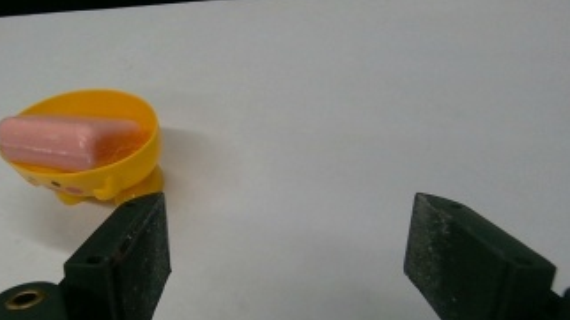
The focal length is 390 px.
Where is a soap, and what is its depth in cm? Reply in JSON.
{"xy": [59, 142], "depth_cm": 21.5}
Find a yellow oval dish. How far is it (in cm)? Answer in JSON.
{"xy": [128, 179], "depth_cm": 22.8}
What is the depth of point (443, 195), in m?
0.216
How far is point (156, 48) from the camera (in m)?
0.395
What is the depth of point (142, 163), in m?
0.224
